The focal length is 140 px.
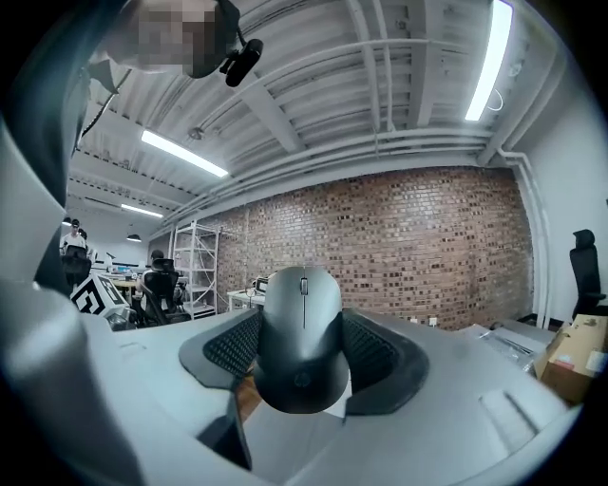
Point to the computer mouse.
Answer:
(302, 332)

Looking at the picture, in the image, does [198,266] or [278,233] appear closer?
[278,233]

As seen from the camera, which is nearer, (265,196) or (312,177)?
(312,177)

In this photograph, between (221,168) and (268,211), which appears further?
(268,211)

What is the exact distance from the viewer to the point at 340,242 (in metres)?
1.876

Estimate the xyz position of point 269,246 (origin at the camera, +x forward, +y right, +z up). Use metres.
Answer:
(2.345, -0.572, -0.102)

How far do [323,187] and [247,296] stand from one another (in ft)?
6.218

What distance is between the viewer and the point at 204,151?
1902 mm

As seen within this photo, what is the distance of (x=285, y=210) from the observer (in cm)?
232.3

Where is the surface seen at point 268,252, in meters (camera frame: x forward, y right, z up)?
(2.335, -0.587, -0.213)

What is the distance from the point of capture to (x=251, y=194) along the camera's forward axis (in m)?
2.664

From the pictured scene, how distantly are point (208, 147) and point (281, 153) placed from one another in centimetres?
123.8

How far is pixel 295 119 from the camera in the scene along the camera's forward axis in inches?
61.86

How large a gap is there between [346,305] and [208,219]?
370.3cm

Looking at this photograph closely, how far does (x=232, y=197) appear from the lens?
2.907 meters

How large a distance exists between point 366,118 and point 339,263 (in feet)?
6.620

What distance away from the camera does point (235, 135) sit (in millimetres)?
1715

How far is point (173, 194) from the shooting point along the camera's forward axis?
271.2 centimetres
